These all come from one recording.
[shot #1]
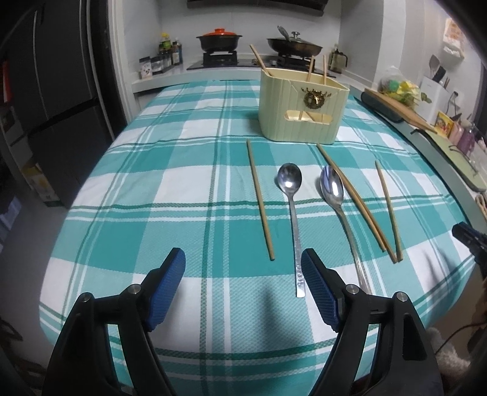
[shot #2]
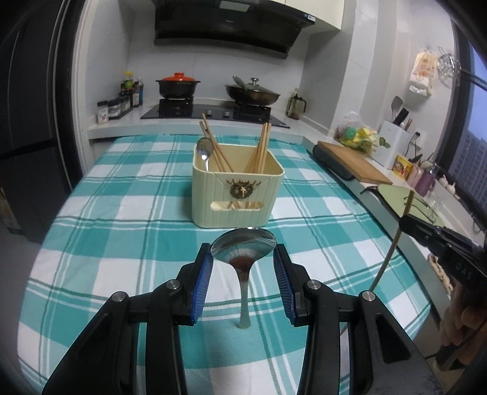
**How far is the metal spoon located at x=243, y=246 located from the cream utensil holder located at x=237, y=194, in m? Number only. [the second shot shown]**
0.211

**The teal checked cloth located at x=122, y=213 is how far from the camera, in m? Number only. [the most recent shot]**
0.343

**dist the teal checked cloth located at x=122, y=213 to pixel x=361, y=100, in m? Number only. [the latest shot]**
1.272

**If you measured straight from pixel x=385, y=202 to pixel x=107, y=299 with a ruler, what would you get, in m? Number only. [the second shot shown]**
0.681

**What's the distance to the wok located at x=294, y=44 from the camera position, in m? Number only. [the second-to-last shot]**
0.674

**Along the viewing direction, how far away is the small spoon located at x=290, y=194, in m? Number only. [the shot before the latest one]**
0.248

